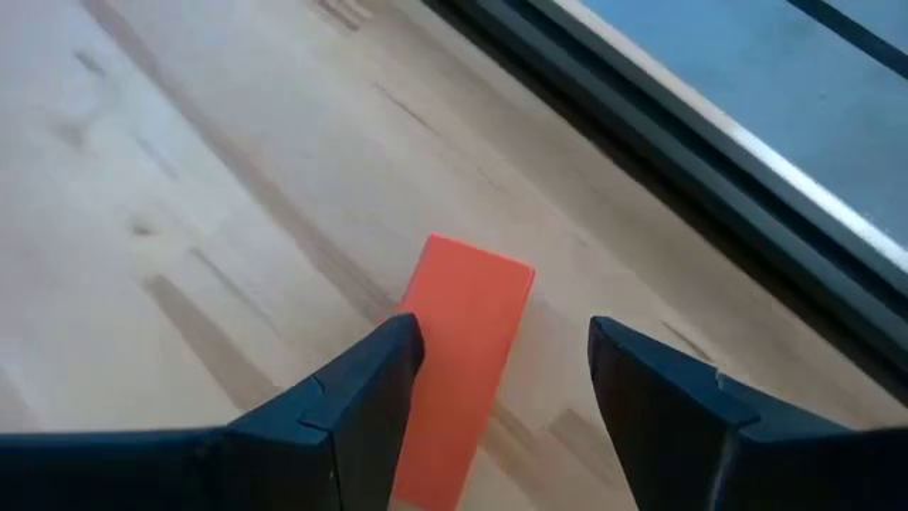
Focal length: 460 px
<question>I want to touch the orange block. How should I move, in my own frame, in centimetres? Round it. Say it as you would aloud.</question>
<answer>left: one centimetre; up: one centimetre; forward: zero centimetres</answer>
